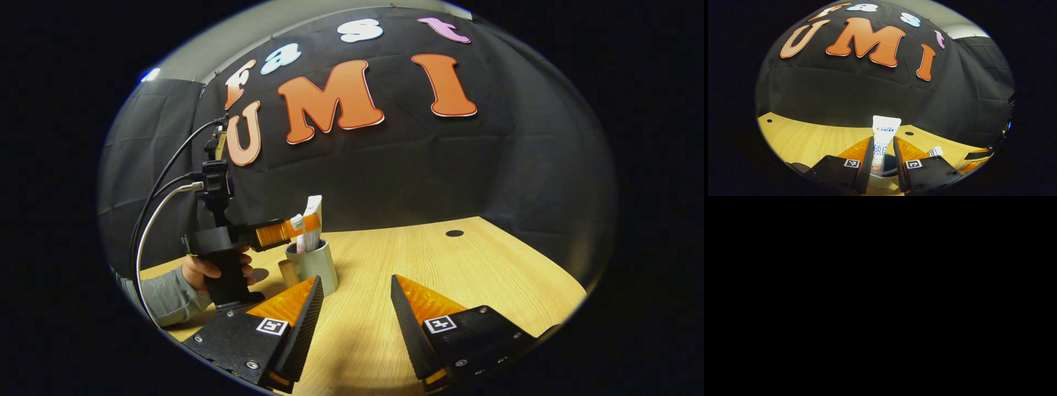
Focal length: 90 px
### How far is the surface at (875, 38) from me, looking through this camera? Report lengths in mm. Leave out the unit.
339

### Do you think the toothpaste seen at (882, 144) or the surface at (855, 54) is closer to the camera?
toothpaste seen at (882, 144)

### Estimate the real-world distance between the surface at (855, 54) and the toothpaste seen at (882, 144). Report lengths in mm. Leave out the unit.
410

